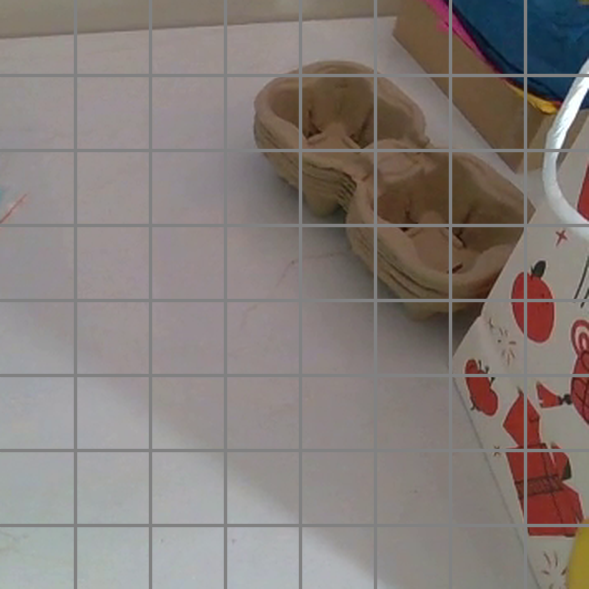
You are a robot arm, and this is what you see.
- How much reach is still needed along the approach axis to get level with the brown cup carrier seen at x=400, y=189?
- 34.7 centimetres.
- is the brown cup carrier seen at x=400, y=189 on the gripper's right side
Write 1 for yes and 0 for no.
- 1
